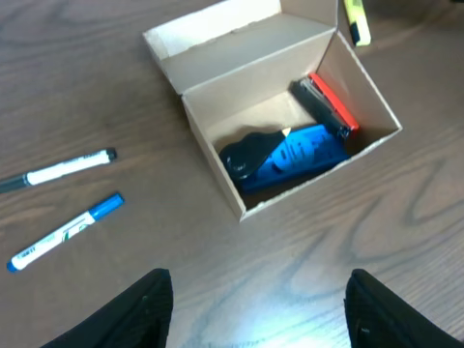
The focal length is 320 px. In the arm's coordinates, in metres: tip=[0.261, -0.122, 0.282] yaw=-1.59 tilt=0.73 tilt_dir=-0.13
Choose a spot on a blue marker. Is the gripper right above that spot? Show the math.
Blue marker: at (102, 209)
Spot straight below the gripper: (230, 265)
Gap right in the image ≈ -0.152 m
Gap up in the image ≈ 0.062 m
Image right, in the arm's axes = (cos(yaw), sin(yaw)) = (cos(-1.59), sin(-1.59)) = (-0.019, -1.000)
Image up, in the arm's axes = (-sin(yaw), cos(yaw)) = (1.000, -0.019)
Move = gap right · image right + gap up · image up = -0.152 · (-0.019, -1.000) + 0.062 · (1.000, -0.019) = (0.065, 0.151) m
Goal = tip + move = (0.261, -0.122) + (0.065, 0.151) = (0.326, 0.029) m
Distance to move = √(0.065² + 0.151²) = 0.164 m
Lined up (within 0.02 m)? 0.164 ≥ 0.02, so no
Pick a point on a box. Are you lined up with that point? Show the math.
Box: at (245, 46)
Spot straight below the gripper: (230, 265)
Gap right in the image ≈ 0.006 m
Gap up in the image ≈ 0.252 m
Image right, in the arm's axes = (cos(yaw), sin(yaw)) = (cos(-1.59), sin(-1.59)) = (-0.019, -1.000)
Image up, in the arm's axes = (-sin(yaw), cos(yaw)) = (1.000, -0.019)
Move = gap right · image right + gap up · image up = 0.006 · (-0.019, -1.000) + 0.252 · (1.000, -0.019) = (0.252, -0.011) m
Goal = tip + move = (0.261, -0.122) + (0.252, -0.011) = (0.513, -0.133) m
Distance to move = √(0.252² + (-0.011)²) = 0.252 m
Lined up (within 0.02 m)? 0.252 ≥ 0.02, so no
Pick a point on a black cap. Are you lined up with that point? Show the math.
Black cap: at (14, 183)
Spot straight below the gripper: (230, 265)
Gap right in the image ≈ -0.256 m
Gap up in the image ≈ 0.089 m
Image right, in the arm's axes = (cos(yaw), sin(yaw)) = (cos(-1.59), sin(-1.59)) = (-0.019, -1.000)
Image up, in the arm's axes = (-sin(yaw), cos(yaw)) = (1.000, -0.019)
Move = gap right · image right + gap up · image up = -0.256 · (-0.019, -1.000) + 0.089 · (1.000, -0.019) = (0.094, 0.254) m
Goal = tip + move = (0.261, -0.122) + (0.094, 0.254) = (0.355, 0.132) m
Distance to move = √(0.094² + 0.254²) = 0.271 m
Lined up (within 0.02 m)? 0.271 ≥ 0.02, so no
